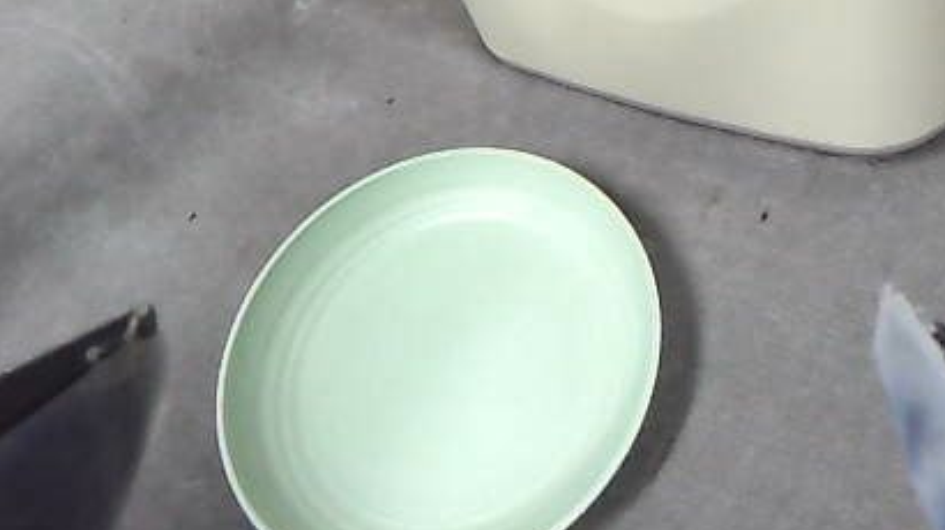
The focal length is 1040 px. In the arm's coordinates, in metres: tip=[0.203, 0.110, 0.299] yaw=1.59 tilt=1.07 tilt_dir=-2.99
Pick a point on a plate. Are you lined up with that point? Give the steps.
Plate: at (441, 372)
Spot straight below the gripper: below the picture
Offset right in the picture ≈ -0.107 m
Offset up in the picture ≈ 0.144 m
Picture right, in the arm's axes = (cos(yaw), sin(yaw)) = (cos(1.59), sin(1.59)) = (-0.019, 1.000)
Picture up, in the arm's axes = (-sin(yaw), cos(yaw)) = (-1.000, -0.019)
Move = offset right × picture right + offset up × picture up = -0.107 × (-0.019, 1.000) + 0.144 × (-1.000, -0.019) = (-0.142, -0.110) m
New position = tip + move = (0.203, 0.110) + (-0.142, -0.110) = (0.061, 0.000) m
Length of the move = √((-0.142)² + (-0.110)²) = 0.180 m
Lined up (within 0.02 m)? 0.180 ≥ 0.02, so no
